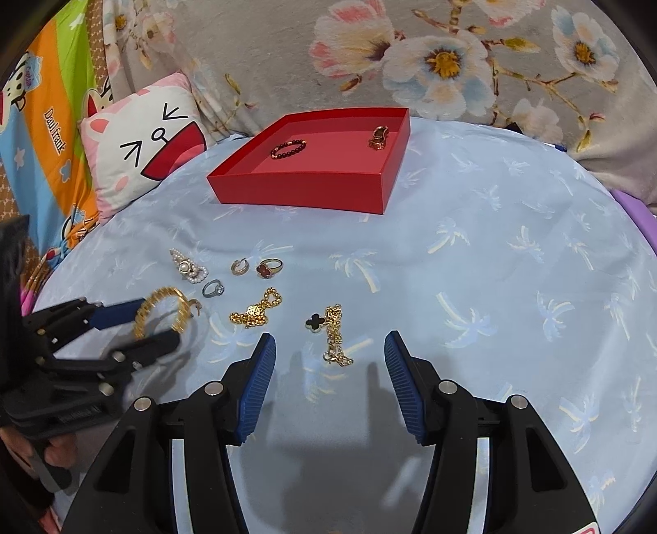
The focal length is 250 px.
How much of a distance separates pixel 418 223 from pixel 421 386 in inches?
7.51

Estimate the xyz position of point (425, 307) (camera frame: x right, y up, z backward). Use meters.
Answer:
(0.068, -0.022, -0.172)

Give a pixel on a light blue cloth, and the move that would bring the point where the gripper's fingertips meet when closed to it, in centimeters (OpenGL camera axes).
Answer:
[493, 267], offset (13.8, 4.4, -5.5)

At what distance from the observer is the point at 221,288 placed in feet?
0.69

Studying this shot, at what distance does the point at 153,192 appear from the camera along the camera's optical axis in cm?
46.8

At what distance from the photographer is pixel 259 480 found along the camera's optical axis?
0.342 feet

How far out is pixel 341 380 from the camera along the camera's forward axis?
0.14 metres

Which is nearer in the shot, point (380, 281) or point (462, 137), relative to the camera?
point (380, 281)

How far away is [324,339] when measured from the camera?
0.17 meters

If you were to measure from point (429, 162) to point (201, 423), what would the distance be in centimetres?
36.8

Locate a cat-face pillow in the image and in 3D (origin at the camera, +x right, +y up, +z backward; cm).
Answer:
[144, 144], at (-44.5, 31.6, -42.6)

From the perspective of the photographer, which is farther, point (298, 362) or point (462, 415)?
point (298, 362)

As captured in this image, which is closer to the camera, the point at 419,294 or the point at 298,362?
the point at 298,362

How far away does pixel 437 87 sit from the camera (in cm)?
36.0

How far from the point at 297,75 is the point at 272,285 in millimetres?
493

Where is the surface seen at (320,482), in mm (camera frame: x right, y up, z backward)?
(-5, -109, -102)

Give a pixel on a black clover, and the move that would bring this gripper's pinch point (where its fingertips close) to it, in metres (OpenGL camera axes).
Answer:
[333, 329], offset (0.001, 0.000, -0.042)

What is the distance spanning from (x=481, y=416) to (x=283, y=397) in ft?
0.37

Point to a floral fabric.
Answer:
[411, 54]

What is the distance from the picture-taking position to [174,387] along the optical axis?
0.15 meters

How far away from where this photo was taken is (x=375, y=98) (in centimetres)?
43.3
